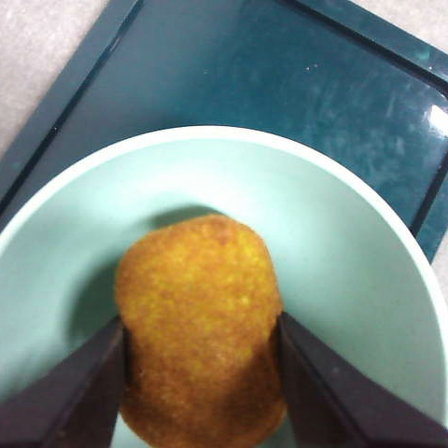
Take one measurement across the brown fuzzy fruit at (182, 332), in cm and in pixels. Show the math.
True size ≈ 3.9 cm
Edges: (128, 335), (276, 329)
Size in the image = sqrt((276 - 128)^2 + (335 - 329)^2) = 148 px
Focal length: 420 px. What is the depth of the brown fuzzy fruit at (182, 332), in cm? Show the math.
Depth = focal length * true size / size in the image = 420 * 3.9 / 148 = 11.1 cm
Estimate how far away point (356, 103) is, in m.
0.18
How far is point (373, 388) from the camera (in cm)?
8.1
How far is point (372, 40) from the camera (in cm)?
17.9
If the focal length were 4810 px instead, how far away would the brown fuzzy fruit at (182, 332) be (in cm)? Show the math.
Depth = focal length * true size / size in the image = 4810 * 3.9 / 148 = 126.8 cm
